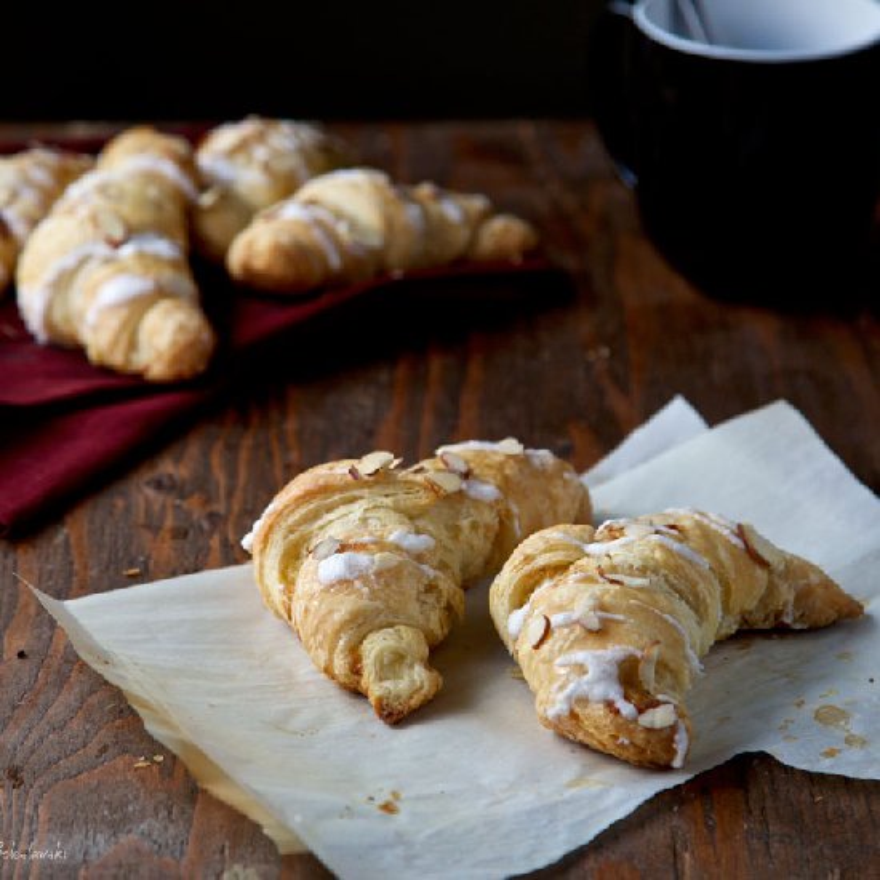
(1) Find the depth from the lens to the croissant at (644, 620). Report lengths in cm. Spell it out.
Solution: seventy centimetres
